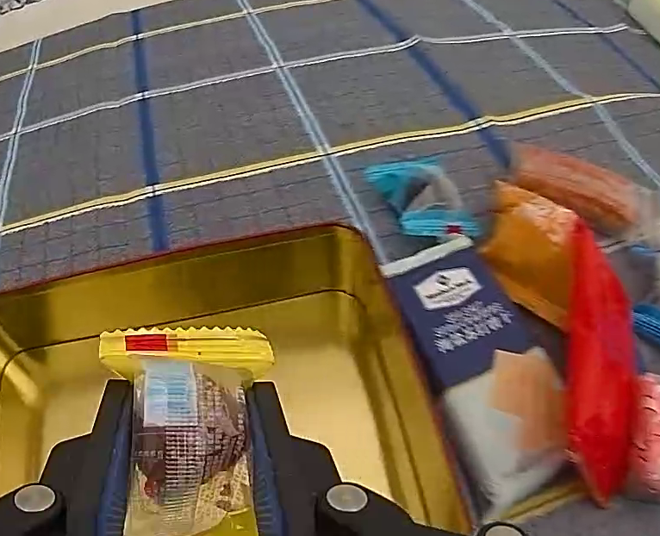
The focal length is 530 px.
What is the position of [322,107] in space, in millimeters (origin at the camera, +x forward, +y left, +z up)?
(340, 2, 105)

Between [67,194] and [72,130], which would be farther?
[72,130]

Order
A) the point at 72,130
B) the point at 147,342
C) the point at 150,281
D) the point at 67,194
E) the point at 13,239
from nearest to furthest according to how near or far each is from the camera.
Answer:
the point at 147,342 → the point at 150,281 → the point at 13,239 → the point at 67,194 → the point at 72,130

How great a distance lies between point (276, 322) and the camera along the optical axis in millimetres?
236

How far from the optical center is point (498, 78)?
361 millimetres

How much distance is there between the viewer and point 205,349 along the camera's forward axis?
120 millimetres

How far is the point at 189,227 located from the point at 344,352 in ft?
0.358

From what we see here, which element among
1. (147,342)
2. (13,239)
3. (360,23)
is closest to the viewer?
(147,342)

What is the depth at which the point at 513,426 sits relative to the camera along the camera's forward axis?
19.2 cm

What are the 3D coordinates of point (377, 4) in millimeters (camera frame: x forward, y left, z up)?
(438, -54, 233)

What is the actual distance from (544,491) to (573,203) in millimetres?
151

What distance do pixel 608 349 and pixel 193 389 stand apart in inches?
6.37

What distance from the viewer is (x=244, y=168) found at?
0.991 ft

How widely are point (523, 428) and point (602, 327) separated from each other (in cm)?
5.0

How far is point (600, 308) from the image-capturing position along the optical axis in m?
0.195

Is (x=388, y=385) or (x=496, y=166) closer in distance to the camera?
(x=388, y=385)

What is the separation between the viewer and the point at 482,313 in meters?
0.224

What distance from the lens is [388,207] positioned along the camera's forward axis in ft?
0.927

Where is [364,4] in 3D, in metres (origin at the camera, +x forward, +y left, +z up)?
(0.438, -0.042, 0.233)

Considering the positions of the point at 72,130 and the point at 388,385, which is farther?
the point at 72,130

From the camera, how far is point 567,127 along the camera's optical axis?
0.329m

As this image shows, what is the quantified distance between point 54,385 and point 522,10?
1.596 ft

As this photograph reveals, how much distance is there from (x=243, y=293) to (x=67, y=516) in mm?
163
